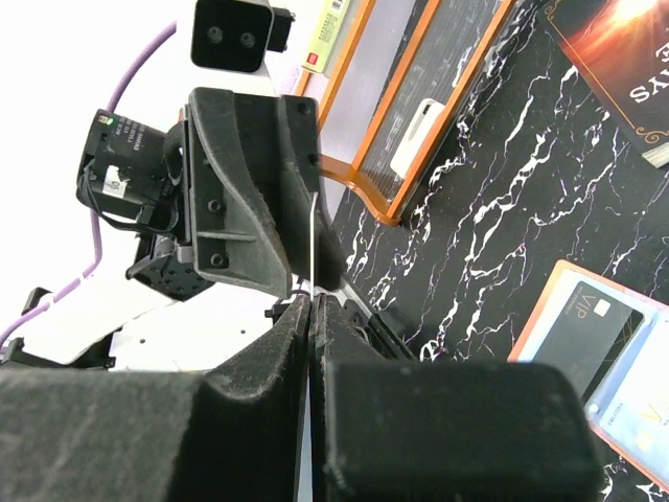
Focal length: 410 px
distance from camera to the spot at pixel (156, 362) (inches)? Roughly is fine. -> about 19 in
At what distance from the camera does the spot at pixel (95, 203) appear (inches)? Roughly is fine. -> about 11 in
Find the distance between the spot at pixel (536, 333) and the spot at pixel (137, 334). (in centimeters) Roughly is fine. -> about 43 cm
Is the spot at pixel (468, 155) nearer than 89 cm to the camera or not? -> yes
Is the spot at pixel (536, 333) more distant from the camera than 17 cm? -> yes
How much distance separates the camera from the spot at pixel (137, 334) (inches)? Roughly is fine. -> about 19 in
